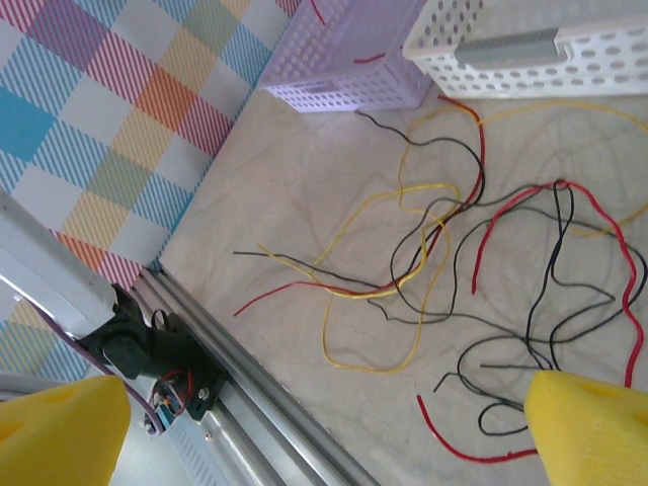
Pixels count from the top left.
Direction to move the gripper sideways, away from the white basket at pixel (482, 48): left.
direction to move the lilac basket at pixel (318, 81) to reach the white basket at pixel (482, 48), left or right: right
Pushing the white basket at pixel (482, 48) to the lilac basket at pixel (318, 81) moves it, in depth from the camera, farther
